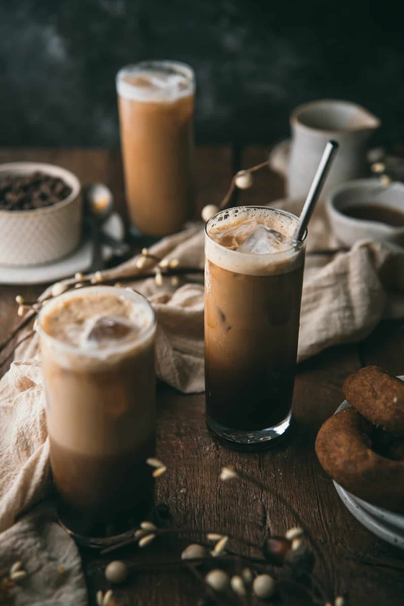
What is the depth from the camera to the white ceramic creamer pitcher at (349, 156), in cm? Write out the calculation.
Opposite edges: (324, 99), (324, 197)
Physical span across the line of sight ≈ 8.7 cm
Span in the image = 197 − 99 = 98 px
Focal length ≈ 1060 px
Distance = focal length × physical span ÷ span in the image = 1060 × 8.7 ÷ 98 = 94.1 cm
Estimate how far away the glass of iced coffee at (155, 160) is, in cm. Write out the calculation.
Opposite edges: (155, 61), (155, 237)
Physical span across the line of sight ≈ 14.9 cm
Span in the image = 237 − 61 = 176 px
Distance = focal length × physical span ÷ span in the image = 1060 × 14.9 ÷ 176 = 89.7 cm
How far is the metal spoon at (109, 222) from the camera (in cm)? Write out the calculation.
Opposite edges: (98, 183), (110, 266)
Physical span across the line of sight ≈ 7.4 cm
Span in the image = √((110 − 98)² + (266 − 183)²) = 84 px
Distance = focal length × physical span ÷ span in the image = 1060 × 7.4 ÷ 84 = 93.4 cm
